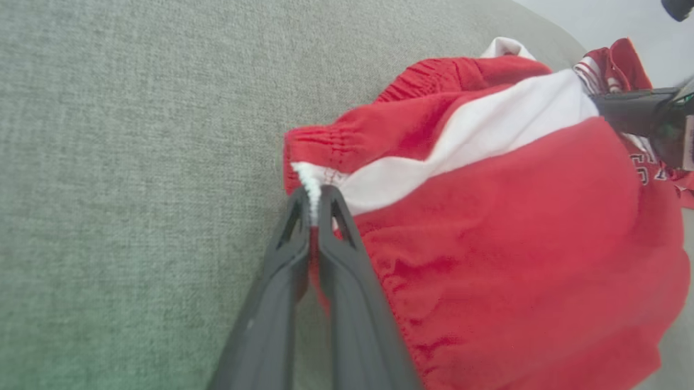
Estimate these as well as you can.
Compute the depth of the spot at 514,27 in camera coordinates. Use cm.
It's 36.0cm away.
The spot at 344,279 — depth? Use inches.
I'd estimate 2.9in.
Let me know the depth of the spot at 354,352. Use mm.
Close to 62mm.
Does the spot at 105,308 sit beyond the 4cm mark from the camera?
Yes
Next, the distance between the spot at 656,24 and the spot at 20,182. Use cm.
Somewhere around 117.7cm.
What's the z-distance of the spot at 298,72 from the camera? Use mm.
Close to 153mm.
